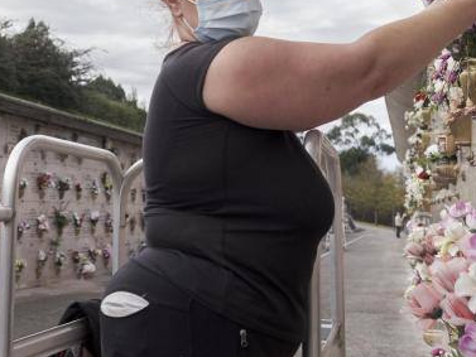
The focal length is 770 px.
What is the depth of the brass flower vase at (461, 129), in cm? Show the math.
Edge pixels: (462, 114), (462, 145)
True size ≈ 15.9 cm
Size in pixels = 145 - 114 = 31 px
Distance = focal length × true size / size in pixels = 770 × 15.9 / 31 = 394.9 cm
